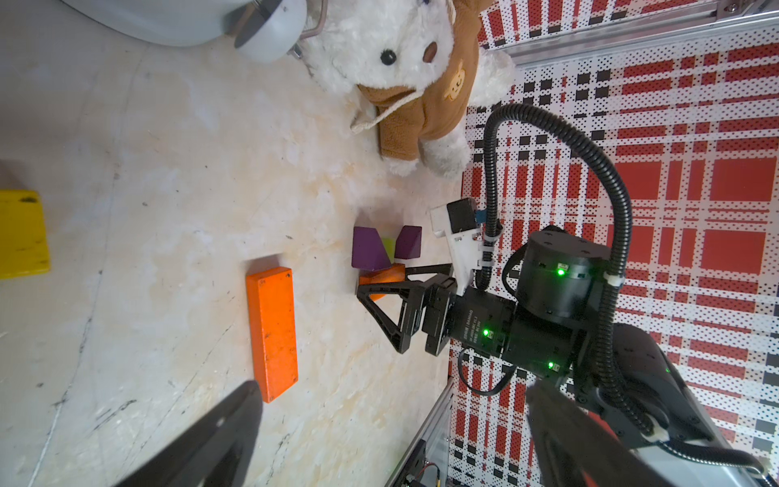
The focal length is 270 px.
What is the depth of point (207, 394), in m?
0.174
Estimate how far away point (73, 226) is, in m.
0.118
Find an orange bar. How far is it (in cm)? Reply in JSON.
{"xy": [269, 286], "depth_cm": 19.2}
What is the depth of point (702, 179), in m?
0.483
